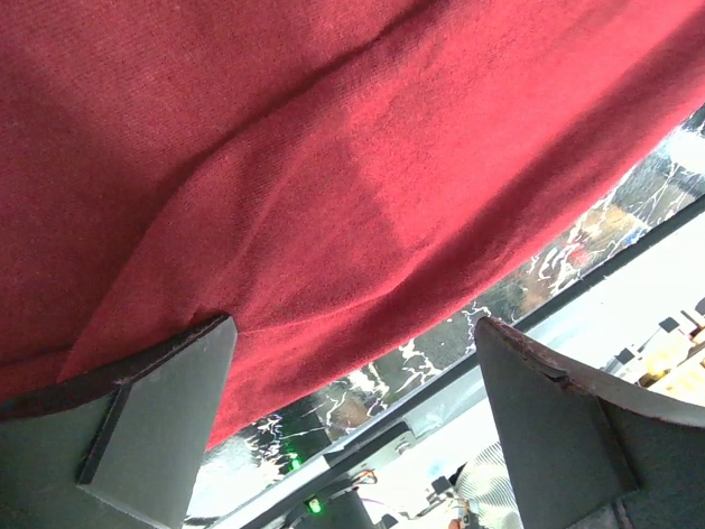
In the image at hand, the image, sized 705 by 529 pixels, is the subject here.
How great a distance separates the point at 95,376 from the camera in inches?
3.52

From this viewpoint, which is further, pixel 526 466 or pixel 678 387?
pixel 678 387

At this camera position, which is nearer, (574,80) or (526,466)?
(526,466)

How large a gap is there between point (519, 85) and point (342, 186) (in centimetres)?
6.8

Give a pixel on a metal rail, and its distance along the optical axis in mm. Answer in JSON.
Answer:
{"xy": [418, 402], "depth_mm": 352}

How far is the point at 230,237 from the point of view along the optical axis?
119mm

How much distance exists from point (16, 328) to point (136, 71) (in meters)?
0.07

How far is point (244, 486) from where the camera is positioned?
11.49 inches

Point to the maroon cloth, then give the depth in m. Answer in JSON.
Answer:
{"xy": [332, 165], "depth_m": 0.124}

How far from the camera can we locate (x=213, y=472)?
24.7 centimetres

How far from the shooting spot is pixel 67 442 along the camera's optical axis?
0.222 ft

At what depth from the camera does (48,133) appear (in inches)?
3.28

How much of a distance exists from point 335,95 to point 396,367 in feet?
0.66

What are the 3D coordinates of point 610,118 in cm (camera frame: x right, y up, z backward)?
(10.6, 6.0, -17.7)

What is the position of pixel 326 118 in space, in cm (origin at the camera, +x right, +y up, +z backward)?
(-0.6, 3.7, -11.0)

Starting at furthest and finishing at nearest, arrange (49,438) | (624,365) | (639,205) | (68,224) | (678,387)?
(678,387), (624,365), (639,205), (68,224), (49,438)

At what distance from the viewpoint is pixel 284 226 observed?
130 millimetres

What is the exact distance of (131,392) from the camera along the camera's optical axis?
0.283 feet

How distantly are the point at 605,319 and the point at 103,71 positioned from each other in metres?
0.56
